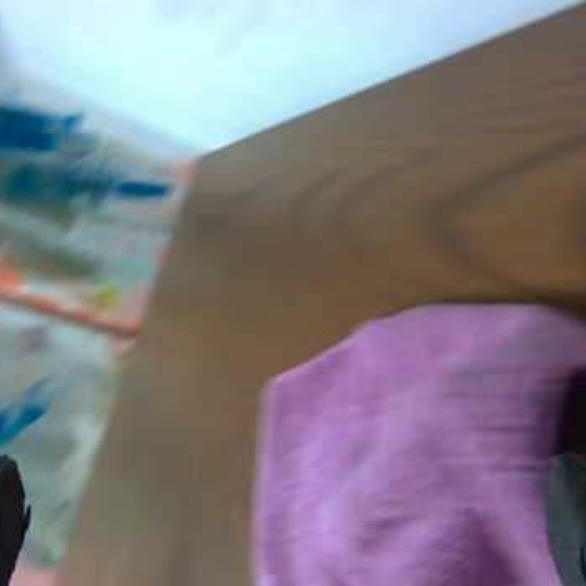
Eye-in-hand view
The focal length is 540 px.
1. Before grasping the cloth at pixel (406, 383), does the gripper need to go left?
no
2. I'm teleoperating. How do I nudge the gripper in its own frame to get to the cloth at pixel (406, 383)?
59 mm right, then 69 mm down, then 140 mm forward
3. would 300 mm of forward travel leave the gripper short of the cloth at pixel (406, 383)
no
